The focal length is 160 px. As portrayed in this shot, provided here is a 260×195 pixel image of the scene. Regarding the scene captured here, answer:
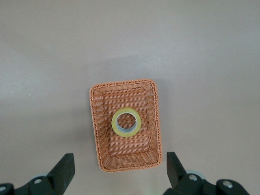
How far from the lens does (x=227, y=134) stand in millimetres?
651

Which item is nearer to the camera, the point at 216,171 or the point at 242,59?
the point at 242,59

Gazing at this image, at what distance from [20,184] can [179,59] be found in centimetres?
83.4

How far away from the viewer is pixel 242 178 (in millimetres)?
676

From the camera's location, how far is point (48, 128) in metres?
0.634

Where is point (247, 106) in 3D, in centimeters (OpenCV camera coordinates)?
(47.8, 3.5, 63.8)

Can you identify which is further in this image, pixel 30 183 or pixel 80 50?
pixel 80 50

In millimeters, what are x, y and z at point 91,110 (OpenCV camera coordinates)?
(-143, 44, 572)

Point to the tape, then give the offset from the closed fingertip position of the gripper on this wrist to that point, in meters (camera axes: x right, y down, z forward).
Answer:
(126, 122), offset (-0.007, 0.039, 0.474)

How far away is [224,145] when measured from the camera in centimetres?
65.7

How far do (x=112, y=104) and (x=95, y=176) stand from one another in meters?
0.318

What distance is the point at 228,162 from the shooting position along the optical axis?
66.6cm

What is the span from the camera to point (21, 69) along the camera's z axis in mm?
604

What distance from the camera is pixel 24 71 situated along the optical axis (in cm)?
60.5

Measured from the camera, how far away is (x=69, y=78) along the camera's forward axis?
0.613m

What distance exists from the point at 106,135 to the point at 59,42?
0.405m

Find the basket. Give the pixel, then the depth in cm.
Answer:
(126, 160), 63.1 cm

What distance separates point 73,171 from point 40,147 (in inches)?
23.74
